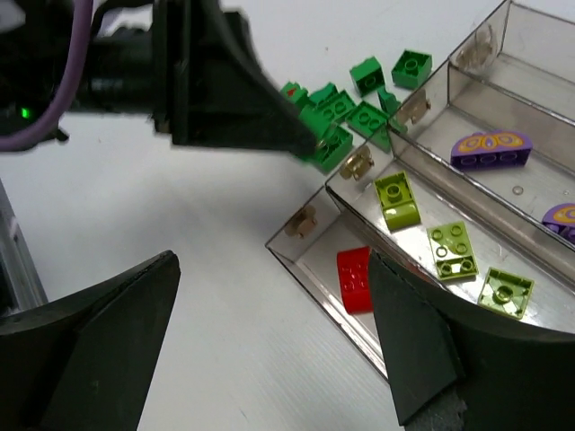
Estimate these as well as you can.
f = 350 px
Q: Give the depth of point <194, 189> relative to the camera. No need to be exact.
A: About 19 in.
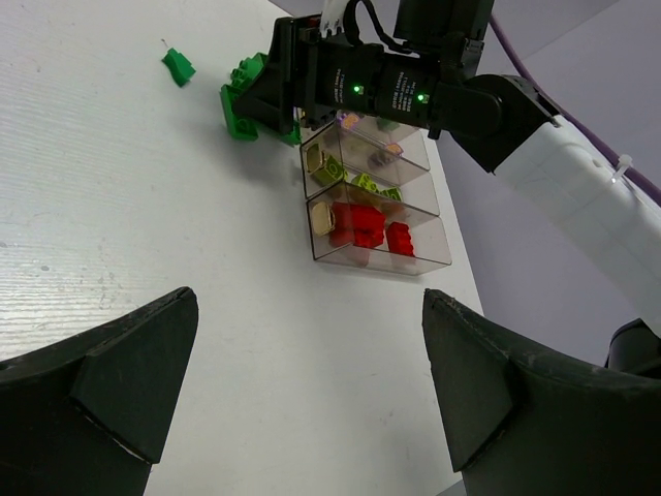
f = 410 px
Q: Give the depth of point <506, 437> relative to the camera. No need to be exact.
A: About 3 in.
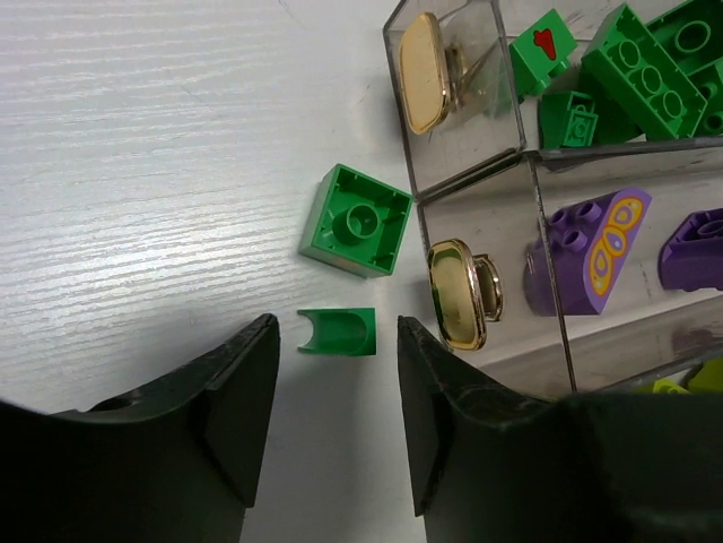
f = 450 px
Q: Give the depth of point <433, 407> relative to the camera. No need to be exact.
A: About 3 in.
